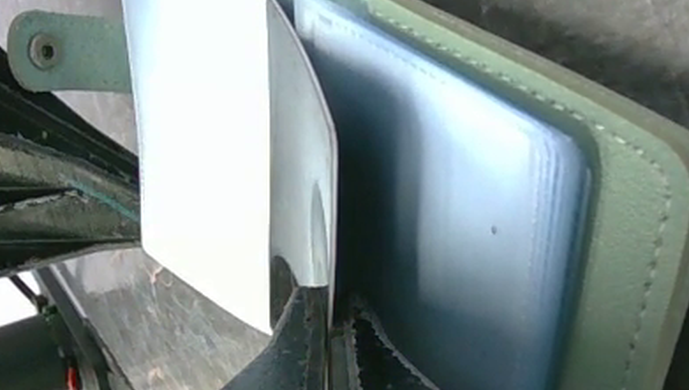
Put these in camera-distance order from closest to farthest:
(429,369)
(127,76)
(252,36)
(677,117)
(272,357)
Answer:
(677,117) → (272,357) → (429,369) → (252,36) → (127,76)

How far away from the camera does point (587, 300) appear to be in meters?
0.094

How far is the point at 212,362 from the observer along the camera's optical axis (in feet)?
0.889

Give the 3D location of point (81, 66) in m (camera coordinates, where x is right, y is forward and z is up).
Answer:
(-0.071, 0.207, 0.035)

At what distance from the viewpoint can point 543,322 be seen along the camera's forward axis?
0.098 meters

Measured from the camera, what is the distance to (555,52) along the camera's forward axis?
0.310ft

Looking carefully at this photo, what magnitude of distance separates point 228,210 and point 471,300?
0.086 meters

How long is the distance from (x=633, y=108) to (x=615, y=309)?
24 mm

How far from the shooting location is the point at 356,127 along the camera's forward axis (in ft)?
0.418

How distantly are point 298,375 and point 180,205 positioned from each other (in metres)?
0.111

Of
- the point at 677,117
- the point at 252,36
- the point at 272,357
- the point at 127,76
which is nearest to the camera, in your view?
the point at 677,117

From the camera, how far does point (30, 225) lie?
0.719 ft

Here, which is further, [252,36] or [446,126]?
[252,36]

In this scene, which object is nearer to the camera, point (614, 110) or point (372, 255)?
point (614, 110)

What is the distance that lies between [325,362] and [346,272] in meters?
0.039

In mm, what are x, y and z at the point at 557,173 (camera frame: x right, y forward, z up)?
(25, 90, 2)

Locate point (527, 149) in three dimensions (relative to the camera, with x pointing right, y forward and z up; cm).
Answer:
(2.2, 9.3, 0.6)

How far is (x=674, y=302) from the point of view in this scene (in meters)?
0.083

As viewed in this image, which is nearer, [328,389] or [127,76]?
[328,389]

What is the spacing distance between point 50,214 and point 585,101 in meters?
0.172

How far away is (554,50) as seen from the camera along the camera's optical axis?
3.73 inches

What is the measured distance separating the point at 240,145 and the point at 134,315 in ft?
0.750

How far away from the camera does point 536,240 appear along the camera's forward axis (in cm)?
9.6
